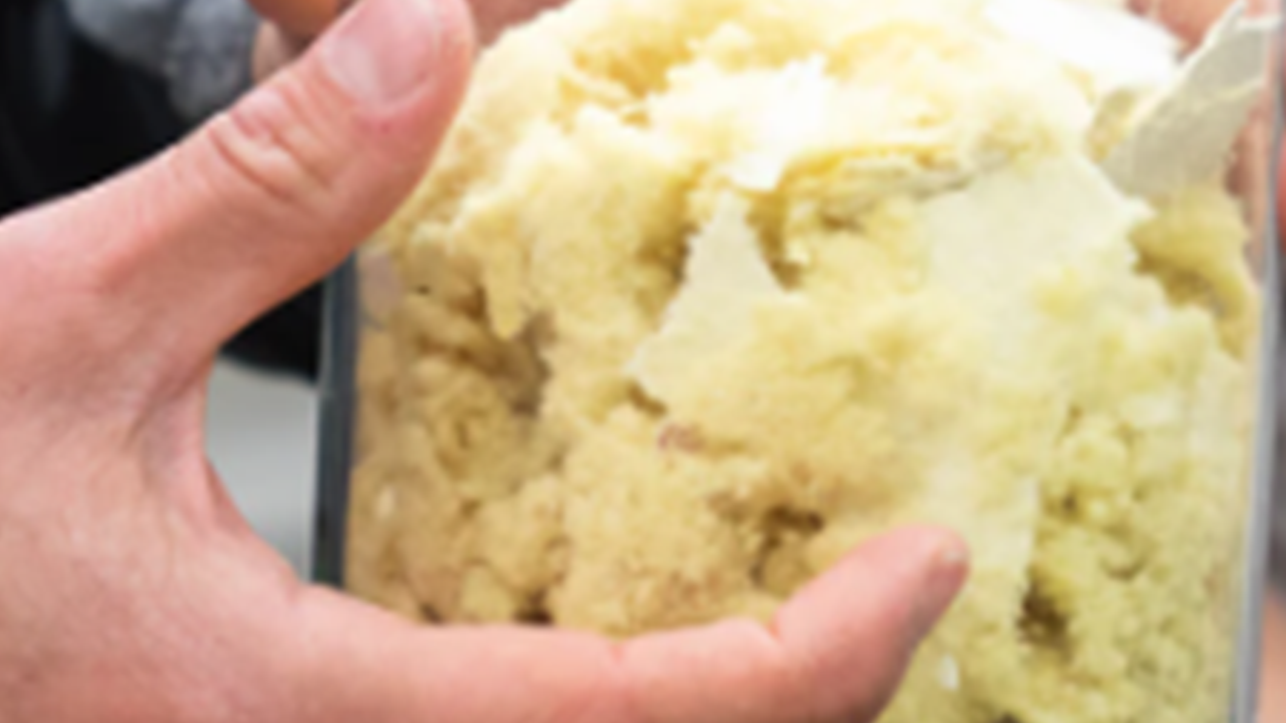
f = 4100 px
[request] Compute the depth of the pale yellow material seen at <838, 352> in camera coordinates. Tell me briefly.
[reply] 0.533 m.
[request] how far away is the clear glass container seen at <847, 70> from the camera in this shot
Tell me briefly.
[reply] Depth: 0.547 m.
